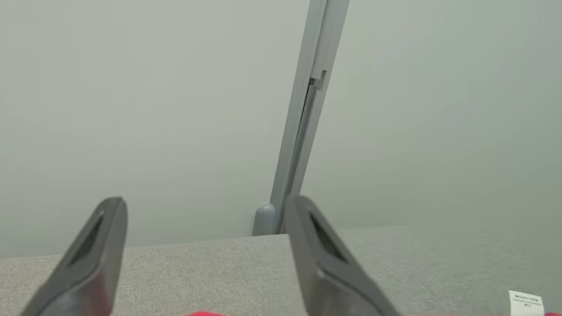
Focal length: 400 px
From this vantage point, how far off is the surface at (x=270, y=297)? 0.372 m
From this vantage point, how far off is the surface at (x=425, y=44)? 0.753 m
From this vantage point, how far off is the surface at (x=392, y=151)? 0.841 m
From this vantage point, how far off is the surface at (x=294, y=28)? 0.632 m
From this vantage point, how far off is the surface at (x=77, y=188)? 0.596 m
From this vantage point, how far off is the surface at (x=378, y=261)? 0.462 m
